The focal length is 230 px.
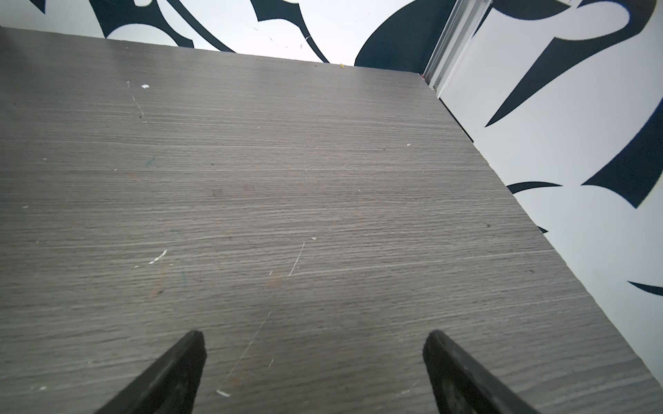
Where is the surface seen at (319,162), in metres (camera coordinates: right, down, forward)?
(0.000, -0.044, 0.239)

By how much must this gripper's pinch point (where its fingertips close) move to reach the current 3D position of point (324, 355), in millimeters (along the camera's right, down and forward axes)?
(2, 30, 42)

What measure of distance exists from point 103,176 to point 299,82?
25.6cm

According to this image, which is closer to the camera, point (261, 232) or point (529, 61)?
point (261, 232)

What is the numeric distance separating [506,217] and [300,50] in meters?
0.371

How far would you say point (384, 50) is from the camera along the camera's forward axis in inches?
16.02

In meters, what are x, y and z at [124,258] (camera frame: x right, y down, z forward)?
(-0.128, 0.031, 0.152)

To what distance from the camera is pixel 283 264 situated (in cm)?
16.7

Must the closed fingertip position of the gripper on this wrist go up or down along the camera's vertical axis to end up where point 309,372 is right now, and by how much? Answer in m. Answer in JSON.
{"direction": "down", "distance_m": 0.036}

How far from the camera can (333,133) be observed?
0.901ft

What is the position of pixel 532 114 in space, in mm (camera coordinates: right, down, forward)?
(272, -112, 294)

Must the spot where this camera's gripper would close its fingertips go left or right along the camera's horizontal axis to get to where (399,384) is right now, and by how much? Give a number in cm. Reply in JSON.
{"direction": "right", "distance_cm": 4.6}

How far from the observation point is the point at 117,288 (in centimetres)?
14.2

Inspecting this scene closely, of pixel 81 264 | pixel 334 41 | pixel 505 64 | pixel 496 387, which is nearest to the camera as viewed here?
pixel 496 387

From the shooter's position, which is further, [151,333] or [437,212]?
[437,212]

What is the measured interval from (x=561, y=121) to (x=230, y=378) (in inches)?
15.75

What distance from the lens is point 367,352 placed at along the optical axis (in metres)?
0.142

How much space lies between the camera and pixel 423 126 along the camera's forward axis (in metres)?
0.322

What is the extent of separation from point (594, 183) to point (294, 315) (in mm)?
331

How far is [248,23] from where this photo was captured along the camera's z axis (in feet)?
1.162

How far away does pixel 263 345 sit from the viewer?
136mm

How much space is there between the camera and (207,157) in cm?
21.6

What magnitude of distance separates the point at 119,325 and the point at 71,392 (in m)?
0.030

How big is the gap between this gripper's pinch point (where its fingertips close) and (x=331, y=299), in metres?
0.063

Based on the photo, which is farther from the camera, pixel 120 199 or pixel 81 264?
pixel 120 199

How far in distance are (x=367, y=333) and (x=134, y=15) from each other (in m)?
0.477

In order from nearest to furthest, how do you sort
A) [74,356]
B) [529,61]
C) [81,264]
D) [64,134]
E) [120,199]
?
[74,356] < [81,264] < [120,199] < [64,134] < [529,61]
